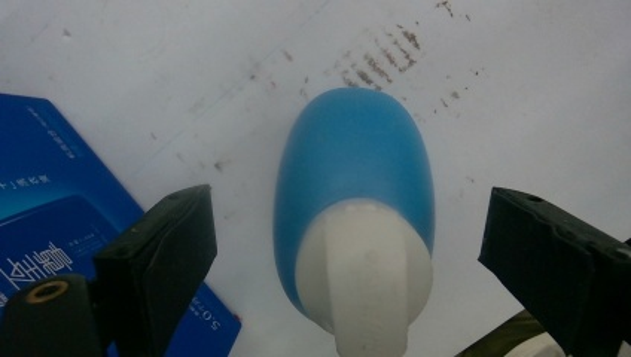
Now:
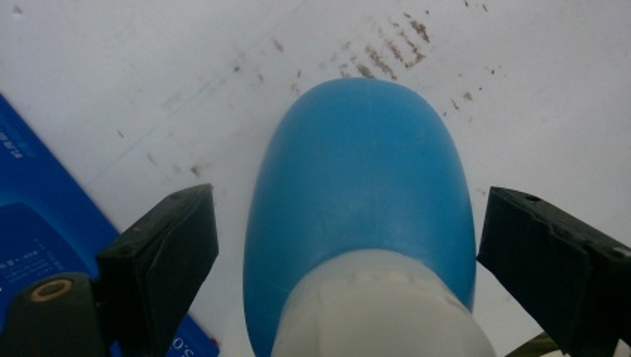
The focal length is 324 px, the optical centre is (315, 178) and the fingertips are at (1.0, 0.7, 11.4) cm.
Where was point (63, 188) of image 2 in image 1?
[106, 183]
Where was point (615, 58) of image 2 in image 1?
[586, 57]
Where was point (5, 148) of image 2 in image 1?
[61, 150]
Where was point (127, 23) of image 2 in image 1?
[158, 40]
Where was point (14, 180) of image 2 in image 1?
[70, 176]
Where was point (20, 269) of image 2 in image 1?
[83, 247]
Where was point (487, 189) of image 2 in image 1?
[484, 185]
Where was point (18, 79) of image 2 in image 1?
[67, 91]
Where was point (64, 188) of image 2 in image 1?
[107, 183]
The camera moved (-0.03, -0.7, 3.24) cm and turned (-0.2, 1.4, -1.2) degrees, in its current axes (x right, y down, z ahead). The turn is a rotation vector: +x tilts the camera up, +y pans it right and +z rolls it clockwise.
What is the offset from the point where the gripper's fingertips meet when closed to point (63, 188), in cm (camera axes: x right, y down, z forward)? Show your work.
Same point in image 1: (106, 183)
Lens distortion: small
With the camera's turn undone = (106, 183) rotated by (0.2, -1.4, 1.2) degrees = (95, 177)
Disparity in x = 95 - 63 = 32 px
Pixels from centre = 95 - 315 = -220 px
Depth = (focal length * move right - pixels from centre * move ahead) / disparity = (324 * (-0.03) - (-220) * 3.24) / 32 = (-9.72 - (-712.8)) / 32 = 703.08 / 32 = 22.0 cm
Right of the camera: about -17.4 cm
Down from the camera: about 0.6 cm
From the fingertips = (right, down, depth) - fingertips = (-17.4, 0.6, 22.0) - (1.0, 0.7, 11.4) = (-18.4, -0.1, 10.6) cm
If I closed now, would that point be between the fingertips? no
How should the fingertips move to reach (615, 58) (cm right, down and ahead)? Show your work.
Same point in image 1: (586, 57)
Lens distortion: small
With the camera's turn undone = (586, 57) rotated by (0.2, -1.4, 1.2) degrees = (576, 64)
Disparity in x = 576 - 615 = -39 px
Pixels from centre = 576 - 315 = 261 px
Depth = (focal length * move right - pixels from centre * move ahead) / disparity = (324 * (-0.03) - 261 * 3.24) / (-39) = (-9.72 - 845.64) / (-39) = -855.36 / (-39) = 21.9 cm
Right of the camera: about 20.4 cm
Down from the camera: about -8.2 cm
From the fingertips = (right, down, depth) - fingertips = (20.4, -8.2, 21.9) - (1.0, 0.7, 11.4) = (19.4, -8.9, 10.5) cm
If I closed now, would that point be between the fingertips? no
